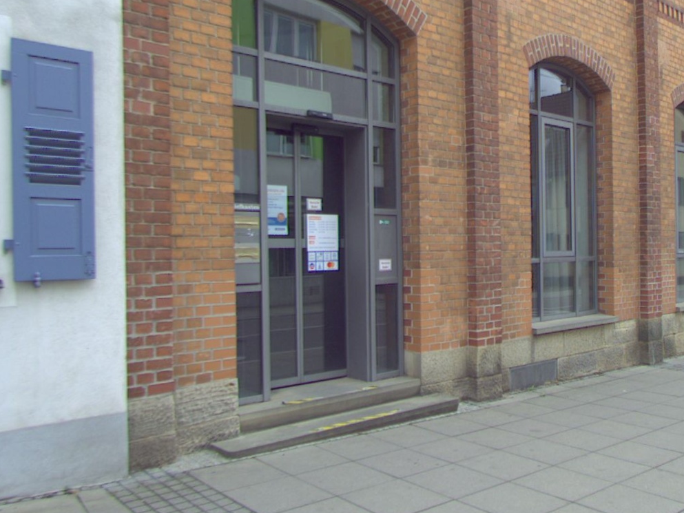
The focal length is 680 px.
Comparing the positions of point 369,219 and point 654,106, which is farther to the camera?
point 654,106

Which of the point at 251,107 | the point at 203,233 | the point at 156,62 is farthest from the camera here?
the point at 251,107

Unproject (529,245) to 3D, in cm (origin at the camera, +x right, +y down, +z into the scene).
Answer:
(208, -12, 737)

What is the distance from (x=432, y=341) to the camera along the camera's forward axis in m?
6.46

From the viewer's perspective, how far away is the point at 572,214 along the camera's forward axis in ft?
27.2

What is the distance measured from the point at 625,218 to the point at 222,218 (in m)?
5.71

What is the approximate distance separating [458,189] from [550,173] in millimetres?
2550

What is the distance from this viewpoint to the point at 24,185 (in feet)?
13.6

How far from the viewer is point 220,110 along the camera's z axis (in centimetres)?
516

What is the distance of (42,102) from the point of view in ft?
13.7

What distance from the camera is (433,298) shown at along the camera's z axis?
645 cm

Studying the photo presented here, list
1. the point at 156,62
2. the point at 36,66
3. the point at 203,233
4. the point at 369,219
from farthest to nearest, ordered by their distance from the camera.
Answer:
1. the point at 369,219
2. the point at 203,233
3. the point at 156,62
4. the point at 36,66

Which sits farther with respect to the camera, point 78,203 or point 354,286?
point 354,286

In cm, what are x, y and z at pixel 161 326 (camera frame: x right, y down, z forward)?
(-117, 44, 473)

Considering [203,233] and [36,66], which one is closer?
[36,66]

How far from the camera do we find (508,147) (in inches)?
283

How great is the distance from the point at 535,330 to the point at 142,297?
442cm

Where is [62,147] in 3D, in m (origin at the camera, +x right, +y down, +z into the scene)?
(-1.62, -0.62, 4.26)

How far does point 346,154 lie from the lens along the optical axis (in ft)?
21.6

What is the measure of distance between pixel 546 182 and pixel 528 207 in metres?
0.50

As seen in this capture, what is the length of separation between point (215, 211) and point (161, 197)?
0.49m

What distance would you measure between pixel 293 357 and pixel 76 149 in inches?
152

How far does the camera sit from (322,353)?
26.1 feet
